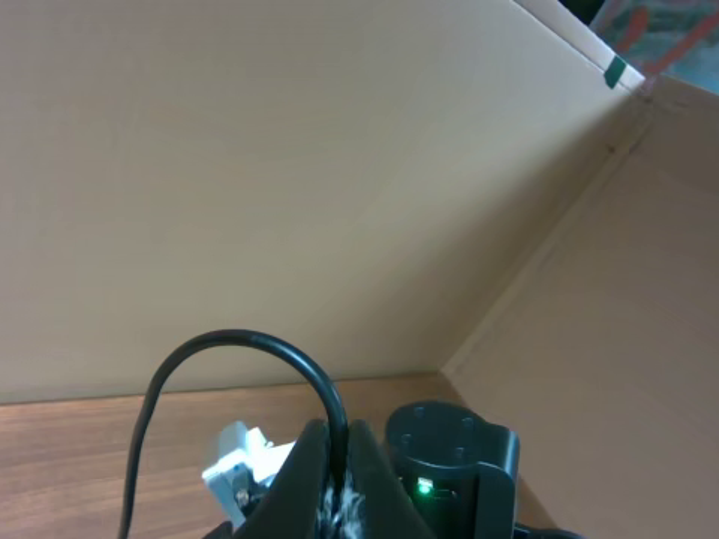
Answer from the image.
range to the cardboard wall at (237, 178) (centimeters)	62.3
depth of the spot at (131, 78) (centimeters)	48.8
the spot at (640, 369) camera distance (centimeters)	87.8
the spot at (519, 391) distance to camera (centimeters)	105.4
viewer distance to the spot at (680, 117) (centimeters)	86.1
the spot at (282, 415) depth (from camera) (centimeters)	87.8
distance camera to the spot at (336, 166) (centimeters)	68.8
